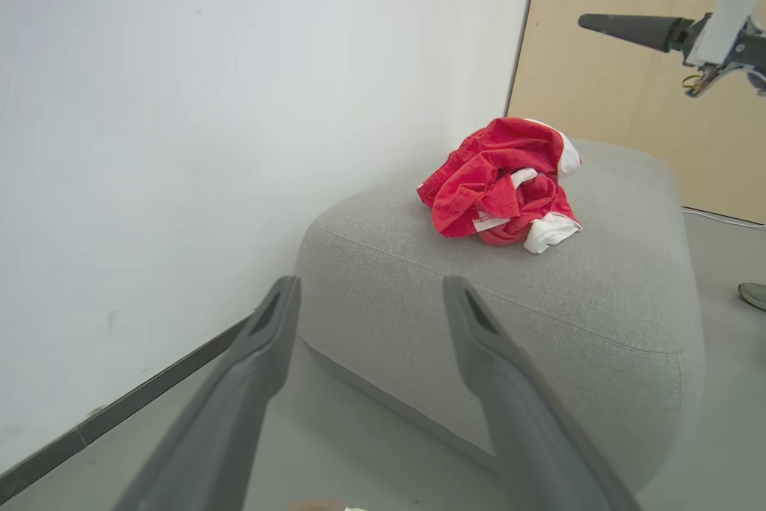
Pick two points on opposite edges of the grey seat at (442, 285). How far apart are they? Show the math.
Real size ~ 51.2 cm
Endpoints: (297, 260), (701, 330)
Apparent size = sqrt((701 - 297)**2 + (330 - 260)**2) = 410 px
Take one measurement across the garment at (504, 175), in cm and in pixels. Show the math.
Real size ~ 15.1 cm
Endpoints: (492, 244), (515, 118)
Apparent size = sqrt((515 - 492)**2 + (244 - 118)**2) = 128 px
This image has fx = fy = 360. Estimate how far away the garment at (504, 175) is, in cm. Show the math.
Distance from the camera = focal length * real size / apparent size = 360 * 15.1 / 128 = 42.5 cm
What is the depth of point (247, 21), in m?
0.553
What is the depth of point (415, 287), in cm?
44.8
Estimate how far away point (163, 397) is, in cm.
62.4
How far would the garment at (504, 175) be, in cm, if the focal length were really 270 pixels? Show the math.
Distance from the camera = focal length * real size / apparent size = 270 * 15.1 / 128 = 31.9 cm
